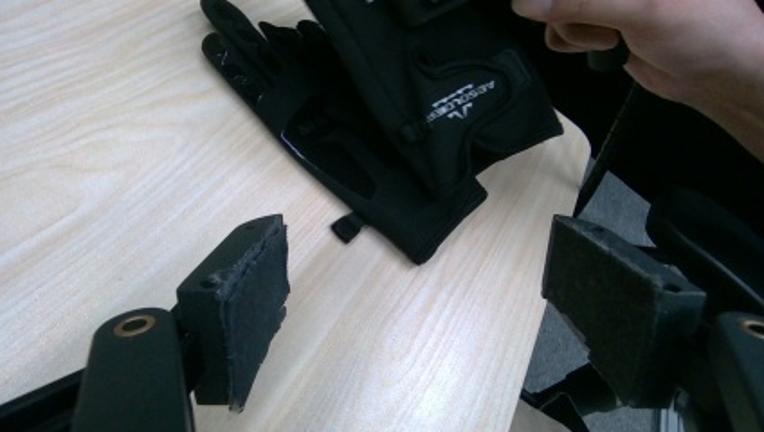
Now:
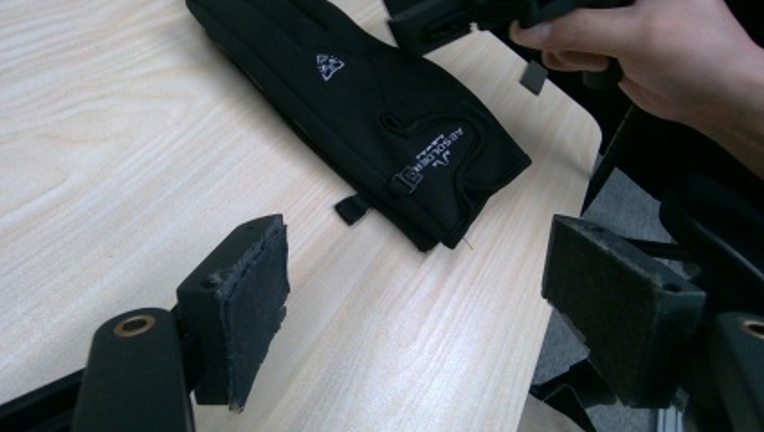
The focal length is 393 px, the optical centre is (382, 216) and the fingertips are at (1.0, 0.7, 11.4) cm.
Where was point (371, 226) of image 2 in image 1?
[366, 244]
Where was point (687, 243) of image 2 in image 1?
[672, 254]
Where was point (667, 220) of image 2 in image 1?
[652, 232]
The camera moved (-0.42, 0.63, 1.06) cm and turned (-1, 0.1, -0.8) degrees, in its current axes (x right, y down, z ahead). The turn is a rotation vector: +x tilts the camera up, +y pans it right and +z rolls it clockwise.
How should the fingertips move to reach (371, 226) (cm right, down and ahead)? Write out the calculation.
Same point in image 1: (366, 244)
Lens distortion: small
Without the rotation = (366, 244) rotated by (1, -0.1, 0.8) degrees = (365, 237)
Shift in y = 237 - 226 = 11 px
Pixels from centre = 237 - 216 = 21 px
Depth = (focal length · move down - pixels from centre · move ahead) / shift = (393 · 0.63 - 21 · 1.06) / 11 = (247.59 - 22.26) / 11 = 225.33 / 11 = 20.5 cm
Right of the camera = (x - centre x) · depth / focal length = (371 - 382) · 20.5 / 393 = -0.6 cm
Down from the camera = (y - centre y) · depth / focal length = (226 - 216) · 20.5 / 393 = 0.5 cm
Offset = (right, down, depth) - fingertips = (-0.6, 0.5, 20.5) - (1.0, 0.7, 11.4) = (-1.6, -0.2, 9.1) cm
Between the fingers? no
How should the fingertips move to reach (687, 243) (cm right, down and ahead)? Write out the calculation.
Same point in image 1: (672, 254)
Lens distortion: small
Without the rotation = (672, 254) rotated by (1, -0.1, 0.8) degrees = (670, 251)
Shift in x = 670 - 687 = -17 px
Pixels from centre = 670 - 382 = 288 px
Depth = (focal length · move right - pixels from centre · move ahead) / shift = (393 · (-0.42) - 288 · 1.06) / (-17) = (-165.06 - 305.28) / (-17) = -470.34 / (-17) = 27.7 cm
Right of the camera ≈ 21.8 cm
Down from the camera ≈ 2.0 cm
Offset = (right, down, depth) - fingertips = (21.8, 2.0, 27.7) - (1.0, 0.7, 11.4) = (20.8, 1.3, 16.3) cm
Between the fingers? no
